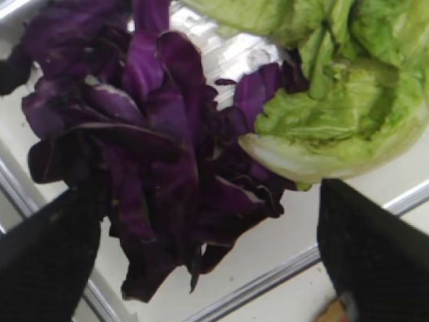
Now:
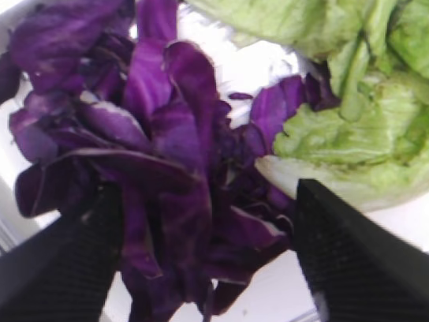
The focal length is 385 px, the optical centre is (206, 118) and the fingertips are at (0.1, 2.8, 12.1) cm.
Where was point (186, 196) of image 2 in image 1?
[175, 165]
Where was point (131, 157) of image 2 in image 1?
[128, 129]
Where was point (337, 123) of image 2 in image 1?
[310, 105]
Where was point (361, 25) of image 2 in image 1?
[324, 16]
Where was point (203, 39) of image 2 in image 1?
[192, 31]
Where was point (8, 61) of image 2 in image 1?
[21, 50]
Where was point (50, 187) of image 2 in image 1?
[58, 158]
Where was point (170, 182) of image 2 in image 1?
[162, 153]
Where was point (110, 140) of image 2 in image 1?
[110, 116]
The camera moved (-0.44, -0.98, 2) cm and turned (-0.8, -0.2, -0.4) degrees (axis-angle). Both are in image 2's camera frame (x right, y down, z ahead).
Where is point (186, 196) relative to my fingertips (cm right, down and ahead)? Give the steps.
In image 1: (175, 165)
Lens distortion: small
Corrected for the turn = (175, 165) rotated by (0.8, 0.2, 0.4) degrees = (176, 159)
Disparity in y = 159 - 196 = -37 px
Pixels from centre = 159 - 118 = 41 px
Depth = (focal length * move down - pixels from centre * move ahead) / disparity = (385 * (-0.98) - 41 * 2) / (-37) = (-377.3 - 82) / (-37) = -459.3 / (-37) = 12.4 cm
Right of the camera = (x - centre x) * depth / focal length = (186 - 206) * 12.4 / 385 = -0.6 cm
Down from the camera = (y - centre y) * depth / focal length = (196 - 118) * 12.4 / 385 = 2.5 cm
From the fingertips = (right, down, depth) - fingertips = (-0.6, 2.5, 12.4) - (0.1, 2.8, 12.1) = (-0.7, -0.3, 0.3) cm
Between the fingers? yes
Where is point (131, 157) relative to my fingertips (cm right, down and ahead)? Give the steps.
In image 1: (128, 129)
Lens distortion: small
Corrected for the turn = (128, 129) rotated by (0.8, 0.2, 0.4) degrees = (129, 123)
Disparity in y = 123 - 157 = -34 px
Pixels from centre = 123 - 118 = 5 px
Depth = (focal length * move down - pixels from centre * move ahead) / disparity = (385 * (-0.98) - 5 * 2) / (-34) = (-377.3 - 10) / (-34) = -387.3 / (-34) = 11.4 cm
Right of the camera = (x - centre x) * depth / focal length = (131 - 206) * 11.4 / 385 = -2.2 cm
Down from the camera = (y - centre y) * depth / focal length = (157 - 118) * 11.4 / 385 = 1.2 cm
From the fingertips = (right, down, depth) - fingertips = (-2.2, 1.2, 11.4) - (0.1, 2.8, 12.1) = (-2.3, -1.6, -0.7) cm
Between the fingers? maybe
